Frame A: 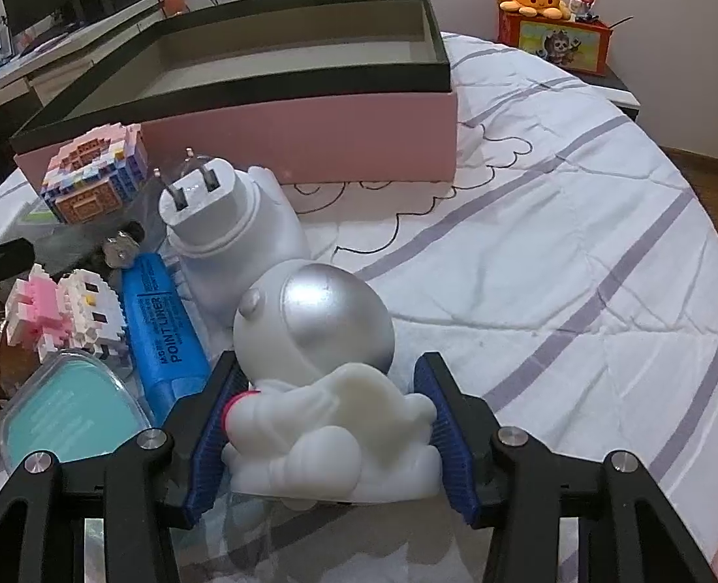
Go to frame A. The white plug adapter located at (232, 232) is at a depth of 127 millimeters.
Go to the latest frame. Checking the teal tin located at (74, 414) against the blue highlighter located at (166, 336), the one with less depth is the teal tin.
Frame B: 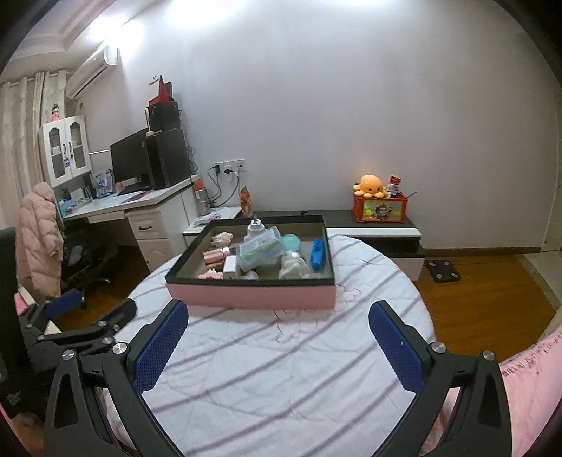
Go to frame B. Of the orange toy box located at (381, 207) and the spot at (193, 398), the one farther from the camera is the orange toy box located at (381, 207).
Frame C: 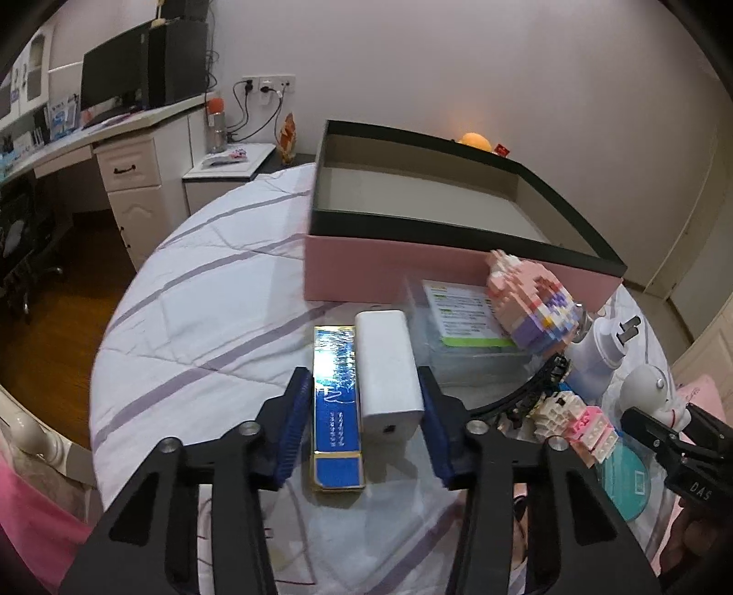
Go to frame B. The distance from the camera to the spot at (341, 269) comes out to 400 millimeters.
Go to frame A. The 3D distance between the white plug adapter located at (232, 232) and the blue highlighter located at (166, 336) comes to 44 millimeters.
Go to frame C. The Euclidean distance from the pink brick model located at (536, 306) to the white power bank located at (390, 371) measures 74 millimeters.
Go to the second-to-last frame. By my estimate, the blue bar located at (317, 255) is 417 millimeters from the camera.
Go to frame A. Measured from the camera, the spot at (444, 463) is 89 millimeters away.
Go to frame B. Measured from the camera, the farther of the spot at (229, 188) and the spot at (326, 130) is the spot at (229, 188).
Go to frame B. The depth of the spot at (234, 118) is 1282 millimeters.
